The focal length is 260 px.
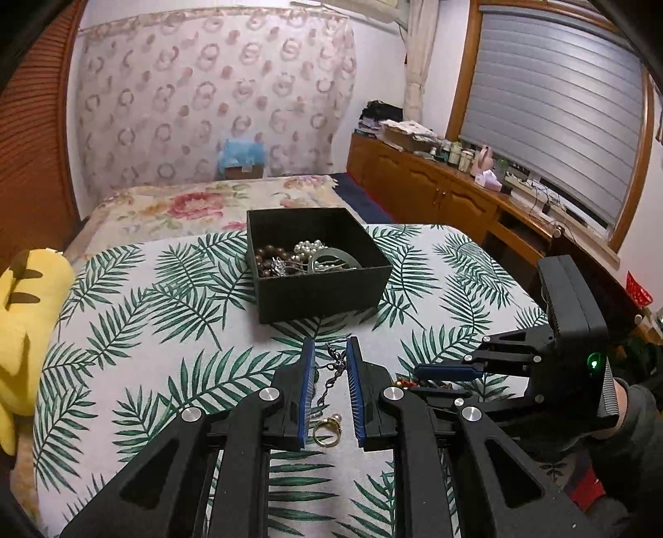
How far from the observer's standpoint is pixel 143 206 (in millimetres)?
911

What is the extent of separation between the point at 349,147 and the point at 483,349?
93.04 inches

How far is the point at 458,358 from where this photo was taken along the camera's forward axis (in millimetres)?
234

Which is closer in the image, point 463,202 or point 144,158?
point 463,202

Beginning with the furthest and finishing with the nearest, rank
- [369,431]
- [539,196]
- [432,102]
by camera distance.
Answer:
[432,102] → [539,196] → [369,431]

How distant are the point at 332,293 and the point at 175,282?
0.592 feet

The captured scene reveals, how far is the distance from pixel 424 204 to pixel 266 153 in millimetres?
1320

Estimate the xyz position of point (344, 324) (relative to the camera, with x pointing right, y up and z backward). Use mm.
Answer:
(14, -42, -250)

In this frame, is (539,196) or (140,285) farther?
(539,196)

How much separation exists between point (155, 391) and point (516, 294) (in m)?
0.498

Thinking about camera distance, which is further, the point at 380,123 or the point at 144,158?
the point at 380,123

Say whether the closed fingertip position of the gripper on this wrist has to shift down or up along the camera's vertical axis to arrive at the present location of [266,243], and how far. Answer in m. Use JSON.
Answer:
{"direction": "up", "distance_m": 0.082}

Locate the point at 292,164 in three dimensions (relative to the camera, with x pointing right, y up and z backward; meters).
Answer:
(-0.327, 1.011, -2.011)

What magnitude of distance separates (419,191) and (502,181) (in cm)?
59.5

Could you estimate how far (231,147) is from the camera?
1.712m

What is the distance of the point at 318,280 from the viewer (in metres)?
0.218

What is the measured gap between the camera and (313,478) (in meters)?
0.135

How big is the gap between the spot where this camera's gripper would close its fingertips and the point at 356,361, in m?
0.032

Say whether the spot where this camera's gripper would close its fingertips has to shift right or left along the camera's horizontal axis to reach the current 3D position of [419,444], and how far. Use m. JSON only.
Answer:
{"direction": "right", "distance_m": 0.024}

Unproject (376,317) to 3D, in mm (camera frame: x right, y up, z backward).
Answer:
(48, -37, -264)

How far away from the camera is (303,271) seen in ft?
0.893

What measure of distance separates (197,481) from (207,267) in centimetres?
26.9

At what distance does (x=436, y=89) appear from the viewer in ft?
5.120

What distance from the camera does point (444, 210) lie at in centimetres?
141.9

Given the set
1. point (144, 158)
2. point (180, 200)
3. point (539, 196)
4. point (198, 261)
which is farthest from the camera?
point (144, 158)

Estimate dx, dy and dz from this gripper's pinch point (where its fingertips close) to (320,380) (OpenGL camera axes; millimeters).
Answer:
(-8, -47, -69)

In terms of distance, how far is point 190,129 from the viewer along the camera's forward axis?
146.5cm
